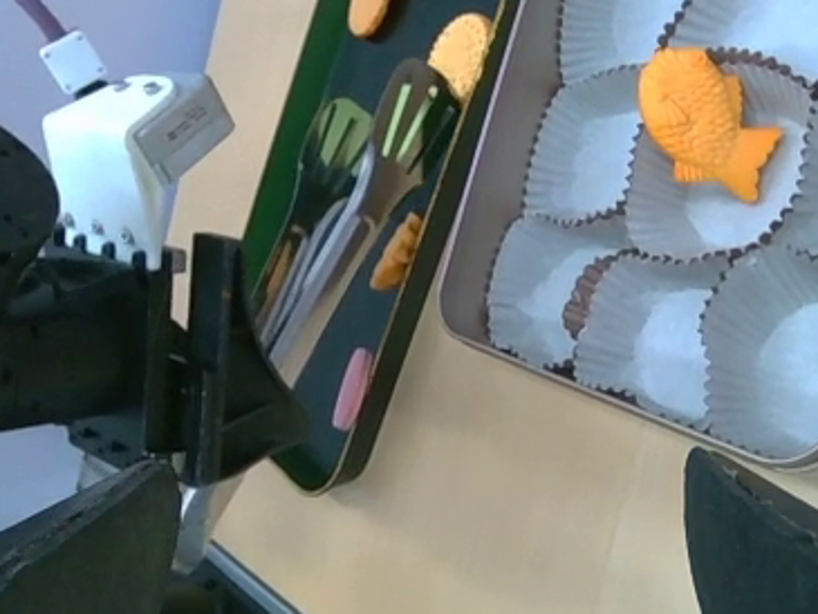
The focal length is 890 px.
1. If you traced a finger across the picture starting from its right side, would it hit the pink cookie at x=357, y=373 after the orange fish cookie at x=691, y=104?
yes
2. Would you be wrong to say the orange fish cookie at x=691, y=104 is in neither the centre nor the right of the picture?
yes
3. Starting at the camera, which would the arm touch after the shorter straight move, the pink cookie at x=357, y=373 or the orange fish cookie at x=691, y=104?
the orange fish cookie
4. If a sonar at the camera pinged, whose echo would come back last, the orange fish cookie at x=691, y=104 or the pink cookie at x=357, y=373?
the pink cookie
